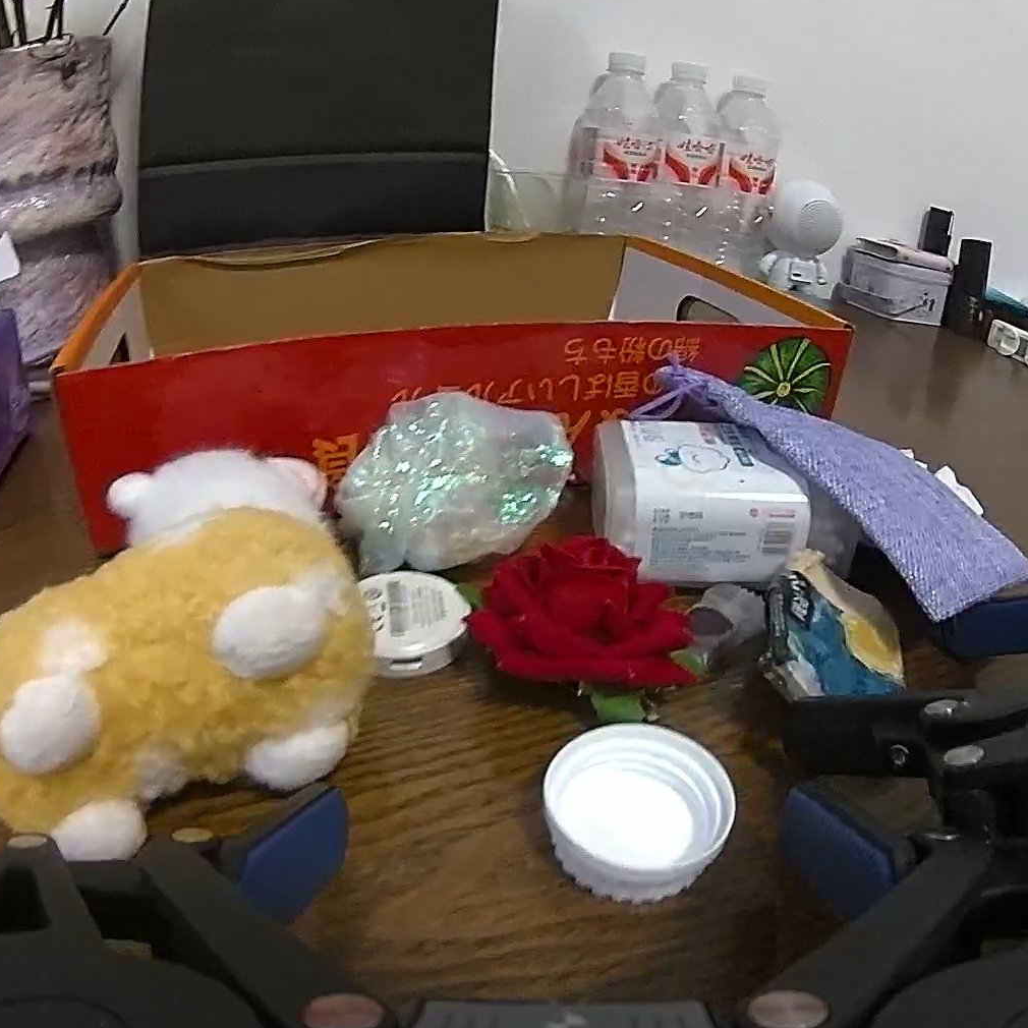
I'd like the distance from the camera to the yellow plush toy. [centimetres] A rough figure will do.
14 cm.
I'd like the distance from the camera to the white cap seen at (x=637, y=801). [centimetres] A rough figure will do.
16 cm.
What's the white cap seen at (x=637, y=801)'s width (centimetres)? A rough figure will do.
4 cm.
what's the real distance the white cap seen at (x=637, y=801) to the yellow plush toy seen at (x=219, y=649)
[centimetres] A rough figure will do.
9 cm.
